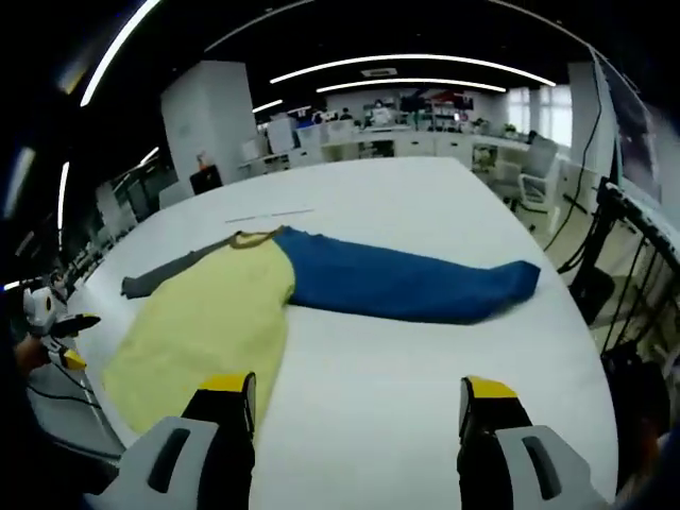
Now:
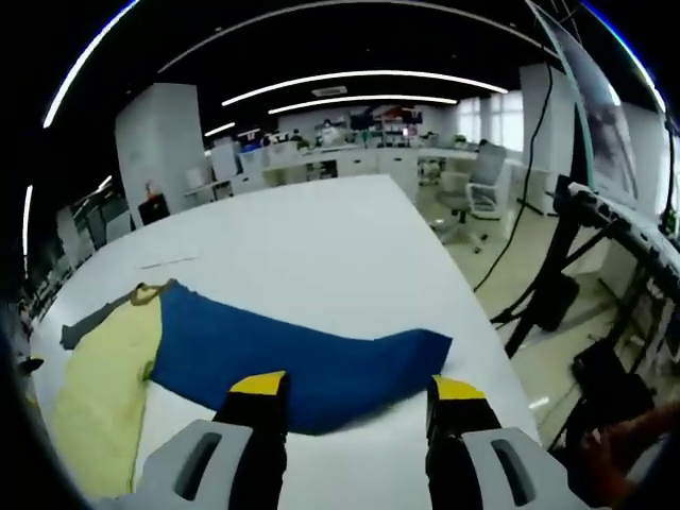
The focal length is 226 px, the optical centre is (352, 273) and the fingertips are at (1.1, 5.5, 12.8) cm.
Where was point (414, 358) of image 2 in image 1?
[520, 280]
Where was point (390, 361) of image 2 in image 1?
[506, 280]
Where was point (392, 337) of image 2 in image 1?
[502, 266]
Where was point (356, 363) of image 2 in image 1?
[483, 281]
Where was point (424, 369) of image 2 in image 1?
[525, 288]
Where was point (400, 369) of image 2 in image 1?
[514, 283]
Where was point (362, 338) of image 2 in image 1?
[481, 267]
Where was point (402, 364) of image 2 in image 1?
[514, 281]
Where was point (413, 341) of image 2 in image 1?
[518, 269]
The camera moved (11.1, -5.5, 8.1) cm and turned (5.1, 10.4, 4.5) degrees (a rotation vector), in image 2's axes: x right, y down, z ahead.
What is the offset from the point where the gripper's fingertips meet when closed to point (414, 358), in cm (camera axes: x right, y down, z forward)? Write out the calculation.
Match in image 1: (520, 280)
Lens distortion: too large to triangulate
Depth ~ 16.3 cm
Right of the camera ~ 4.9 cm
Down from the camera ~ 6.6 cm
Offset = (right, down, depth) - fingertips = (4.9, 6.6, 16.3) - (1.1, 5.5, 12.8) = (3.8, 1.1, 3.5) cm
Between the fingers? no
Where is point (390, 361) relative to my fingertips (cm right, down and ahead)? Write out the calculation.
Match in image 1: (506, 280)
Lens distortion: too large to triangulate
Depth ~ 17.1 cm
Right of the camera ~ 3.1 cm
Down from the camera ~ 7.1 cm
Offset = (right, down, depth) - fingertips = (3.1, 7.1, 17.1) - (1.1, 5.5, 12.8) = (2.0, 1.6, 4.3) cm
Between the fingers? no
